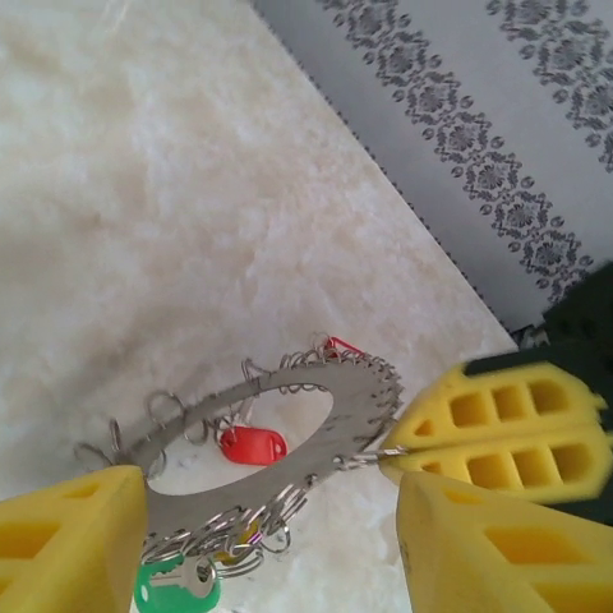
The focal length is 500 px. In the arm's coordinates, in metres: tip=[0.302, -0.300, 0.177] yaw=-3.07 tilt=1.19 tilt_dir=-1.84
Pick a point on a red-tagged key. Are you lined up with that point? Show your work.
Red-tagged key: pixel (244, 446)
Going straight down, the gripper lands at: (5, 577)
Gap right in the picture: about 0.107 m
Gap up in the picture: about 0.077 m
Picture right, in the arm's axes = (cos(yaw), sin(yaw)) = (cos(-3.07), sin(-3.07)) = (-0.997, -0.072)
Picture up, in the arm's axes = (-sin(yaw), cos(yaw)) = (0.072, -0.997)
Move = gap right * picture right + gap up * picture up = 0.107 * (-0.997, -0.072) + 0.077 * (0.072, -0.997) = (-0.101, -0.084) m
Goal = tip + move = (0.302, -0.300) + (-0.101, -0.084) = (0.201, -0.384) m
Length of the move = sqrt((-0.101)^2 + (-0.084)^2) = 0.131 m
Lined up (within 0.02 m)? 0.131 >= 0.02, so no
